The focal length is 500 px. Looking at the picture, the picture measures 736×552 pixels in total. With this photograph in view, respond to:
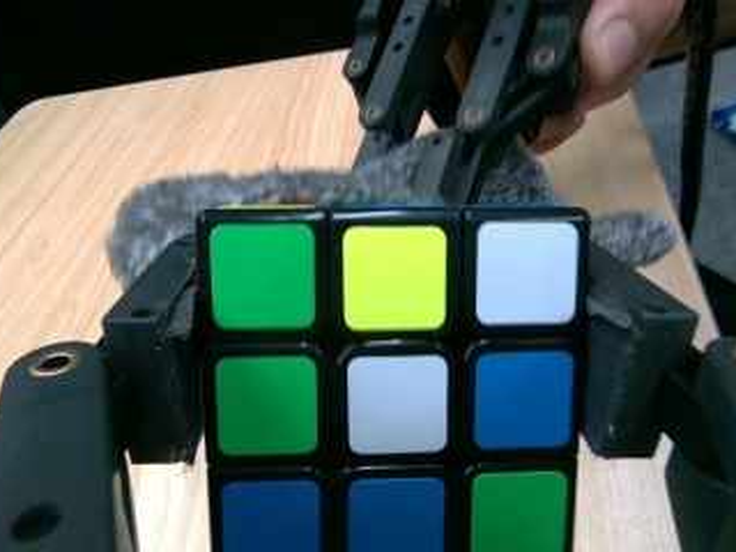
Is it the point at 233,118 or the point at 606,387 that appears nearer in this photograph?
the point at 606,387

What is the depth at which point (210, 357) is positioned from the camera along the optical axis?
80mm

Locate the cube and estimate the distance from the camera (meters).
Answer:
[396,389], 0.082 meters

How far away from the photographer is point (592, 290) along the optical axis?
0.087 meters

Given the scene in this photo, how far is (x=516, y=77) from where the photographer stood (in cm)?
14.2

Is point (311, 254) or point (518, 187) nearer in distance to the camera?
point (311, 254)

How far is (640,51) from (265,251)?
0.138 metres

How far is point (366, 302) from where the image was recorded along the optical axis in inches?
3.17

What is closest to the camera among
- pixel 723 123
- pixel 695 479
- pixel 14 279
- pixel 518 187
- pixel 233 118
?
pixel 695 479

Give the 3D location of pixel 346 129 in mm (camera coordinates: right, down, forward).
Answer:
(-17, -113, 385)

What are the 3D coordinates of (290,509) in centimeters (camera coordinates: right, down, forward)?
(-1.3, 3.9, 8.3)

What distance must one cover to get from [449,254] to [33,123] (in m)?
0.600

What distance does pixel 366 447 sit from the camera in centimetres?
8.3

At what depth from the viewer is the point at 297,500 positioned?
3.26 inches

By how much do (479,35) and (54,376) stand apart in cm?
17.5

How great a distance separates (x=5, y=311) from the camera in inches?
12.79

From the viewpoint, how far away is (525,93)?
0.141m

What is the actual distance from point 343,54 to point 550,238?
439mm
